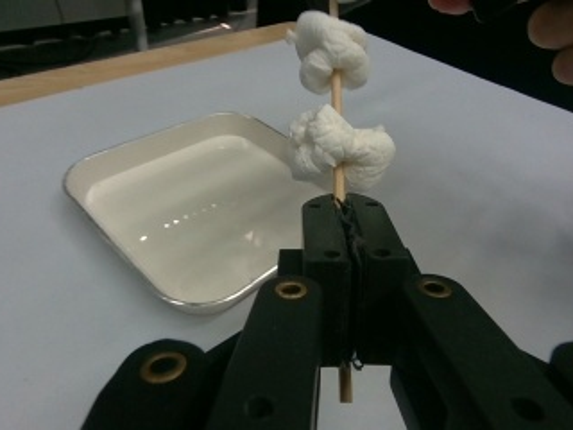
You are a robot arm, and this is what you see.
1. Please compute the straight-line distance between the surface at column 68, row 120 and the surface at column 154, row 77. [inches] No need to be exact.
4
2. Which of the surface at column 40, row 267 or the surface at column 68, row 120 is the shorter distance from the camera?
surface at column 40, row 267
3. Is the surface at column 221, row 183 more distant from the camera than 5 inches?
Yes
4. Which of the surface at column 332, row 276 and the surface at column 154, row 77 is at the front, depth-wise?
surface at column 332, row 276
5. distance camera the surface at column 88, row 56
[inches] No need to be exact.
71
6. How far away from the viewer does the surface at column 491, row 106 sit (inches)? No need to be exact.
17
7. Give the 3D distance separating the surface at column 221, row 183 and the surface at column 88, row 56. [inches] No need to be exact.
74
